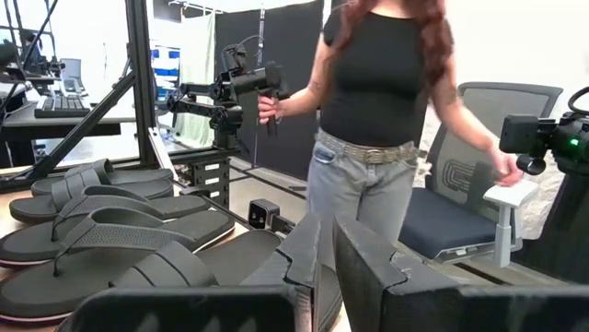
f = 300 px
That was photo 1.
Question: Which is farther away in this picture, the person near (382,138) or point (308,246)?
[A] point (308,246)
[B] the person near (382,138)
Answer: B

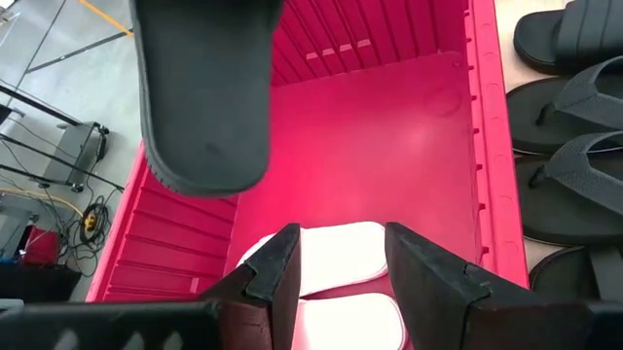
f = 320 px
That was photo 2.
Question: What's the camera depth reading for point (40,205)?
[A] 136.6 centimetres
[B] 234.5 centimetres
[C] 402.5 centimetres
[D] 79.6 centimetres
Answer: B

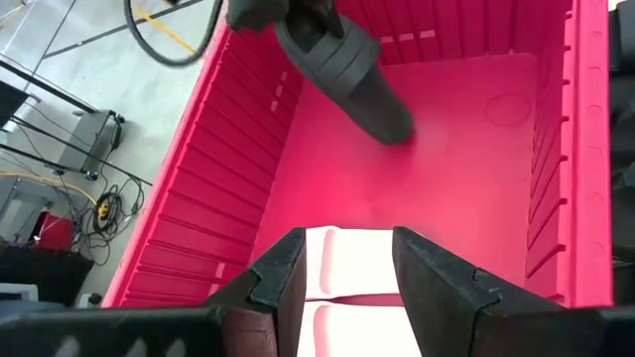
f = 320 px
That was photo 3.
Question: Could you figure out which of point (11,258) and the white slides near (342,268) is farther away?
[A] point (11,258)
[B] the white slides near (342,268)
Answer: A

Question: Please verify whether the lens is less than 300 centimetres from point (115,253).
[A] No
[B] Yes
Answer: B

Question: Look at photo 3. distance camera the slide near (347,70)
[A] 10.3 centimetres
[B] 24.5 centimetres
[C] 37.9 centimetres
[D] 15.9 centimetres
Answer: C

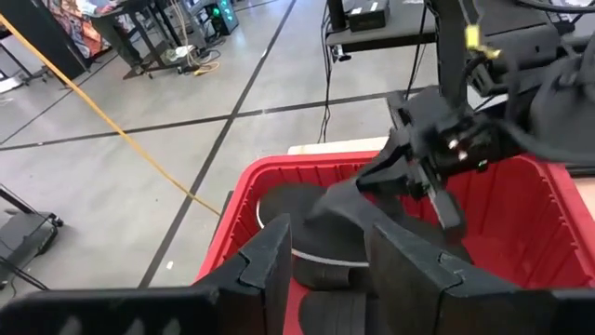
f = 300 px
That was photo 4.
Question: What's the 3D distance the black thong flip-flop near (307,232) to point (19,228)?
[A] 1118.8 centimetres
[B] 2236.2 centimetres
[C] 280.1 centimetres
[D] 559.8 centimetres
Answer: C

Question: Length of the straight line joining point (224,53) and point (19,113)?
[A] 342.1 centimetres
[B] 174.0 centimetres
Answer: A

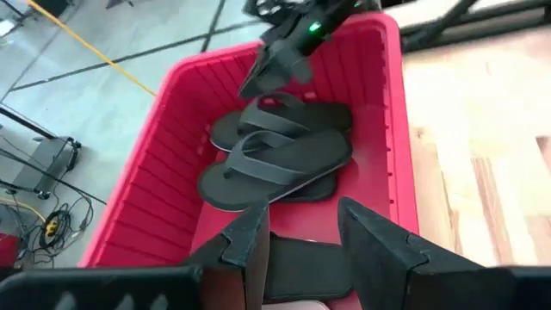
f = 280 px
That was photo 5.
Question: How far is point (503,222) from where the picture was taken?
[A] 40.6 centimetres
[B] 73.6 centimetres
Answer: A

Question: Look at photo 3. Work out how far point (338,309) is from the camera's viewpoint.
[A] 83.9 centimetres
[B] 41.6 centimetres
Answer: B

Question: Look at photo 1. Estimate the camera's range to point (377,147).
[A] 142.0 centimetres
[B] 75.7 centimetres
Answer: B

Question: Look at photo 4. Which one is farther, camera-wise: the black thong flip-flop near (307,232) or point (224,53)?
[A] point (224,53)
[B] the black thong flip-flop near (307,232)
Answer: A

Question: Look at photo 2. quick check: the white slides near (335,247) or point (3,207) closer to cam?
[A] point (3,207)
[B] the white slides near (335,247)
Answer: B

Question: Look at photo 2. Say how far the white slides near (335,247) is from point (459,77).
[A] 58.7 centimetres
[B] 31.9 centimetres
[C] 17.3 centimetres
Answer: B

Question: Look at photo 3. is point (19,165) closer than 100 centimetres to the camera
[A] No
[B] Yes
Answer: A

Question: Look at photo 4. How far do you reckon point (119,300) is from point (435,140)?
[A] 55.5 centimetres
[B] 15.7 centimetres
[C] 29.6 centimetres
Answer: C

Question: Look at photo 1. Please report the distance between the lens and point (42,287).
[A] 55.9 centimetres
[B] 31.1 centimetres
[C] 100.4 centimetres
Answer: B

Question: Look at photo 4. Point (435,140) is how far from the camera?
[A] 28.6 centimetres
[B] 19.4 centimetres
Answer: A

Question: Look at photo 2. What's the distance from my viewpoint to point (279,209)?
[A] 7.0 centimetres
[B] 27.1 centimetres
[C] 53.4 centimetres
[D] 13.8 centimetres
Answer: C

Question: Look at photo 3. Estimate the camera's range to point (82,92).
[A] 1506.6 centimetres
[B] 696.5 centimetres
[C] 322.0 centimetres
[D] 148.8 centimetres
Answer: C

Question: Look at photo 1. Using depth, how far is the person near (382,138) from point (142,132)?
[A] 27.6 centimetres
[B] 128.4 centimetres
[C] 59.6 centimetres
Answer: C

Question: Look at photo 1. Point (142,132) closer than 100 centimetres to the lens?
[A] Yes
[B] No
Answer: A

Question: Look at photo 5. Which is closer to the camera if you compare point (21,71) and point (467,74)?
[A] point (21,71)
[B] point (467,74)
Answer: B

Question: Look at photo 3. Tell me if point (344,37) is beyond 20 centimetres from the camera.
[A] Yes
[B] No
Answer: A

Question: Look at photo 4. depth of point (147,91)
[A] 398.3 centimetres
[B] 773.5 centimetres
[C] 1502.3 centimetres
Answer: A

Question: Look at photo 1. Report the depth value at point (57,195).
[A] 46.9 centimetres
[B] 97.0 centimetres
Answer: A

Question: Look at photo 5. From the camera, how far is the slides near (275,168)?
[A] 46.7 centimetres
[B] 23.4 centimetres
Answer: A

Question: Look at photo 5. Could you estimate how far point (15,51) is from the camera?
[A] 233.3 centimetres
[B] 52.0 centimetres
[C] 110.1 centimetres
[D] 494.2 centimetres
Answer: D

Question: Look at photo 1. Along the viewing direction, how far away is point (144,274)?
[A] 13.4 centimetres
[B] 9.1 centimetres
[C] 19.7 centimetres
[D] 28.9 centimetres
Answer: D

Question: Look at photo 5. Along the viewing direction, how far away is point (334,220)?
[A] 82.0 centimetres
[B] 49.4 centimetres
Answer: B

